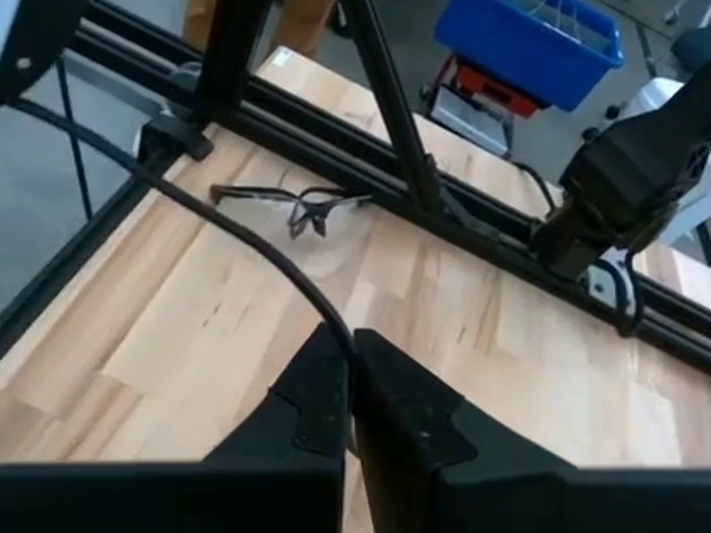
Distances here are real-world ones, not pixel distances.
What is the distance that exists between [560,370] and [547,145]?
201.5 cm

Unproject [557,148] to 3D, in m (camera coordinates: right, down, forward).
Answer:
(0.828, -0.490, 2.348)

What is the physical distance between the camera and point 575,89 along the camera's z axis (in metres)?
1.76

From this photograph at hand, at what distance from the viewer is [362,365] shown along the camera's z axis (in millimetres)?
89

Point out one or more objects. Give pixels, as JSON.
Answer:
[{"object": "cord", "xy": [258, 242]}]

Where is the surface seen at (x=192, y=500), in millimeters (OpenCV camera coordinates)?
(-11, 15, 34)

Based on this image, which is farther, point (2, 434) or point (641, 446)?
point (641, 446)

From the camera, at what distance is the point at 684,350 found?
55.8 cm

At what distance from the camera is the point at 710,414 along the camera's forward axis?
532 millimetres

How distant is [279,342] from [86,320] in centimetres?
13.2

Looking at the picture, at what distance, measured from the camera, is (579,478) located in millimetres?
38

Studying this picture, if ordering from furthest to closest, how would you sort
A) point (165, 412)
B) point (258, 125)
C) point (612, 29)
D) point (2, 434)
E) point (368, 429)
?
point (612, 29) > point (258, 125) > point (165, 412) > point (2, 434) > point (368, 429)

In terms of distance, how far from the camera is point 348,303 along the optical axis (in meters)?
0.44

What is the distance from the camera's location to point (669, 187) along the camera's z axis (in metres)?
0.44

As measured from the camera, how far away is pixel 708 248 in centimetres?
241.1

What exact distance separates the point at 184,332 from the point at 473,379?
0.746ft

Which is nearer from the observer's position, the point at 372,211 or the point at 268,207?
the point at 268,207

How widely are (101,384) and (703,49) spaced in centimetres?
259.9
